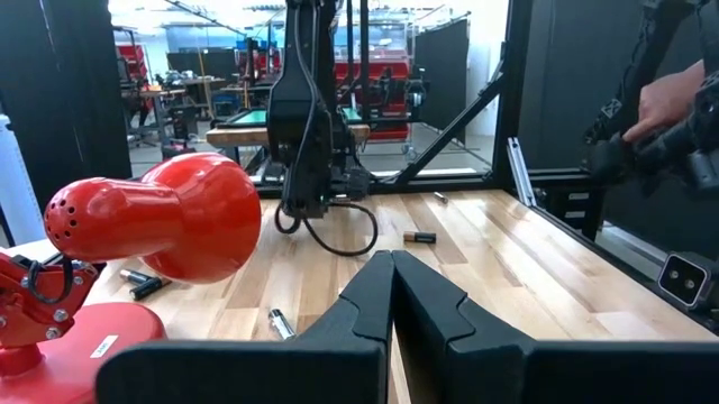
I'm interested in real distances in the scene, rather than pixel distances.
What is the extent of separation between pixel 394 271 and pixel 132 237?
0.727 ft

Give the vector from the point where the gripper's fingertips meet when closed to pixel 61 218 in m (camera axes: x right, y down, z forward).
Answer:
(-0.190, -0.011, 0.105)

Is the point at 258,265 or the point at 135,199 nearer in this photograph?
the point at 135,199

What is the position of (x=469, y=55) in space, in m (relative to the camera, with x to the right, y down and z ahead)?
(1.040, -1.464, 3.529)

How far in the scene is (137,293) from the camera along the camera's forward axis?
42.3cm

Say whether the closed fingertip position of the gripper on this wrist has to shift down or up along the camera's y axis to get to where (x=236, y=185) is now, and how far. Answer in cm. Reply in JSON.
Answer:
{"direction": "up", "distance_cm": 3.6}

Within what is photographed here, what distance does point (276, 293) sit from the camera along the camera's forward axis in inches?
17.14

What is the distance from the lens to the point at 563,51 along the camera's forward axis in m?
1.668

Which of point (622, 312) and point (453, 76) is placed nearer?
point (622, 312)

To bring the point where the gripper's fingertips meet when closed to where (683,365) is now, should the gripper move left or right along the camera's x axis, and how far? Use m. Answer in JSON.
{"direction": "right", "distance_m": 0.022}

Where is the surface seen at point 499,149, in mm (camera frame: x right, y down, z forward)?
(276, -112, 731)

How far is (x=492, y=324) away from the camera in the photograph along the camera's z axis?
6.3cm

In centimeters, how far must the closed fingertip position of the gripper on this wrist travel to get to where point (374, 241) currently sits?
43.2

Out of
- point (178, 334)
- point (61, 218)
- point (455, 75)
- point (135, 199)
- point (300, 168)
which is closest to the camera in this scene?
point (61, 218)

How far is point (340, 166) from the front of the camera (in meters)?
0.639

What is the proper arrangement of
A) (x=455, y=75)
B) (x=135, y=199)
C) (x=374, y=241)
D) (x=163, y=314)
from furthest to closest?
(x=455, y=75)
(x=374, y=241)
(x=163, y=314)
(x=135, y=199)

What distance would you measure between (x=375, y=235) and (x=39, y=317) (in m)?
0.384

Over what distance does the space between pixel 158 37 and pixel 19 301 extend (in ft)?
15.106

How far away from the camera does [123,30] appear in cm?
379.0

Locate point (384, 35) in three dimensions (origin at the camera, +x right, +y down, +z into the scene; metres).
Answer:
(0.235, -1.779, 3.783)

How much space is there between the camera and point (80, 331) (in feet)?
1.080

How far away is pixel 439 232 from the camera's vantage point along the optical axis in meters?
0.587

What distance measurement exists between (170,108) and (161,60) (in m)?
0.574

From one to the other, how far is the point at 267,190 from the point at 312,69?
0.352 metres

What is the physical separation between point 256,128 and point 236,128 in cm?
9.3

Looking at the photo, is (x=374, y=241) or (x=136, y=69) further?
(x=136, y=69)

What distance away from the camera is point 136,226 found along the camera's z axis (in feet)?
0.795
